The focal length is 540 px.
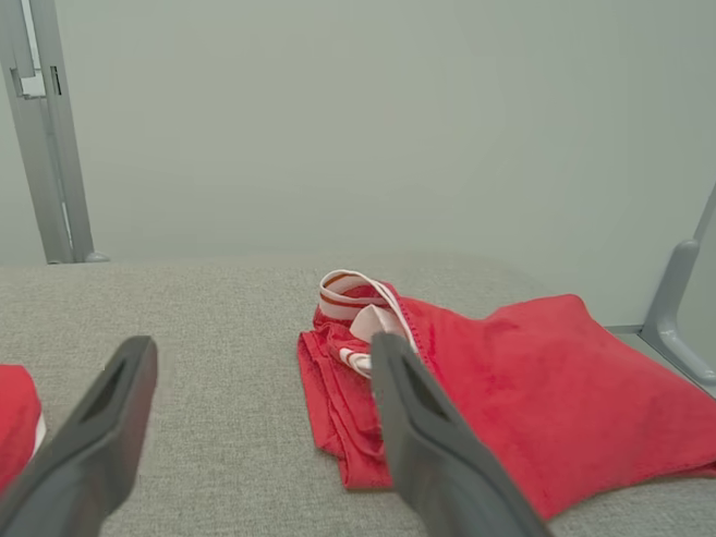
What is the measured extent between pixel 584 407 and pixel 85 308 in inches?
12.66

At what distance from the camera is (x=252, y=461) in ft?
0.840

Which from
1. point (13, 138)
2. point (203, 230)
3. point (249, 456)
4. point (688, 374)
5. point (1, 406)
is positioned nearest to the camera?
point (1, 406)

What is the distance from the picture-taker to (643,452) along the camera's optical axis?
0.289 m

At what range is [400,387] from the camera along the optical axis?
9.3 centimetres

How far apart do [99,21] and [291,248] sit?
40.8 cm

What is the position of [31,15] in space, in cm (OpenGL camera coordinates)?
(-39.6, 31.4, -60.7)

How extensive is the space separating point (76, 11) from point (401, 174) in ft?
1.604

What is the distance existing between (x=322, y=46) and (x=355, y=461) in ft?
1.984

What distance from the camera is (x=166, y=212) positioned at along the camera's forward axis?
76.1 centimetres

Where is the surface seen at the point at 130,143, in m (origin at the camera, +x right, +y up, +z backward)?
(-0.311, 0.174, -0.705)

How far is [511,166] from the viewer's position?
87.1 cm

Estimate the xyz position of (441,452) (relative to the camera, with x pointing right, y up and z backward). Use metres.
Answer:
(0.012, -0.027, -0.081)

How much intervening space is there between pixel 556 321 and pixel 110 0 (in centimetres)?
61.6

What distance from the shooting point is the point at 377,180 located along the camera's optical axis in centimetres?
82.5

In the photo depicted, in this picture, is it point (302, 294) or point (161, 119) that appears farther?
point (161, 119)

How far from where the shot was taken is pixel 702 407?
12.41 inches

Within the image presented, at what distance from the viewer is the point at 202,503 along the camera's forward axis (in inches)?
9.00

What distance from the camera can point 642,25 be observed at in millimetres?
826

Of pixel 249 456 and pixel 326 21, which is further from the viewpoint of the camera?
pixel 326 21

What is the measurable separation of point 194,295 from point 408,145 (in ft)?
1.627

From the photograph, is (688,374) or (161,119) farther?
(688,374)

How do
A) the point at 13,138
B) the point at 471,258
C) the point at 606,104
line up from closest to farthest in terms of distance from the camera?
1. the point at 471,258
2. the point at 13,138
3. the point at 606,104
